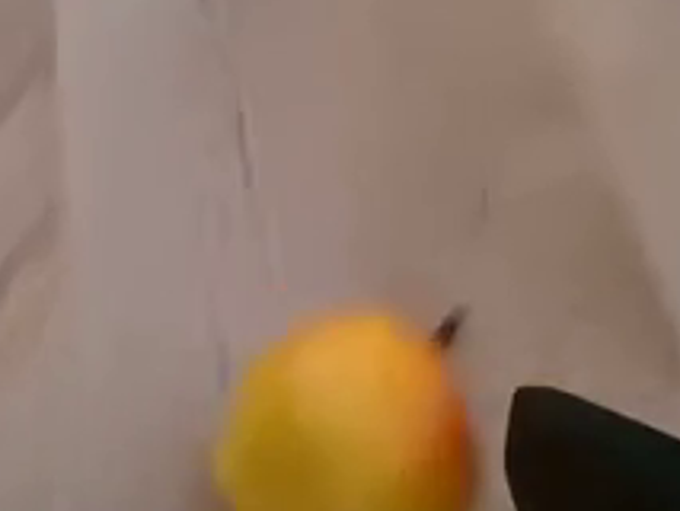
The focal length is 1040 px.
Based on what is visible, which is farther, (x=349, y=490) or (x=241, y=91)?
(x=241, y=91)

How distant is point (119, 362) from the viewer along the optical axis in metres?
0.141

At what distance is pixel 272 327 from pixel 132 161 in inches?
1.40

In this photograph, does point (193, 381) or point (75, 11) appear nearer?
point (193, 381)

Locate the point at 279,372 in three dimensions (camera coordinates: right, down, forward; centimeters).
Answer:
(-0.7, 1.3, 11.8)

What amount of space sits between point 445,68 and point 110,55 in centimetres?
6.1

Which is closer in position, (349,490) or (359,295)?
(349,490)

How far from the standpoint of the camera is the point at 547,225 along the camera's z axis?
179mm

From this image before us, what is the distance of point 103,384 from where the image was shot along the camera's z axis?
0.454 feet

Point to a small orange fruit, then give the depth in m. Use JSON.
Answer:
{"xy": [349, 445], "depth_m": 0.113}

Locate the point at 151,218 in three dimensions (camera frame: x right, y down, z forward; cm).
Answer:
(-2.9, -0.6, 15.7)

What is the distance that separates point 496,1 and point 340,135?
2.09 inches

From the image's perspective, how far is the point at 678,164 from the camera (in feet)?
0.646

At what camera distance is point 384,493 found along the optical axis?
4.46 inches

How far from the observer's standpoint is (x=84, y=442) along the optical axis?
13.3 centimetres

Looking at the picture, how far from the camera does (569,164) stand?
0.621 ft

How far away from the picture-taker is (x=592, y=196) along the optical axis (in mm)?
186

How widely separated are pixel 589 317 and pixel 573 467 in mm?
74
